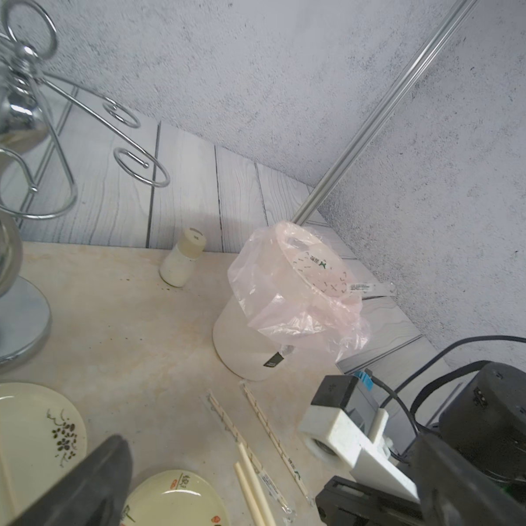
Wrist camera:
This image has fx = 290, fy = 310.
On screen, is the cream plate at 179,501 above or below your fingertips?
below
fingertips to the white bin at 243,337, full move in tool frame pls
left 36 mm; down 229 mm; forward 353 mm
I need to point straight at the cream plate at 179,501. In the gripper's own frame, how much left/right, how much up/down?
left 106 mm; down 310 mm
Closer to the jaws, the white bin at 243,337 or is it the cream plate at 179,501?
cream plate
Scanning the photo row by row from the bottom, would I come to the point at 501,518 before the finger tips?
yes
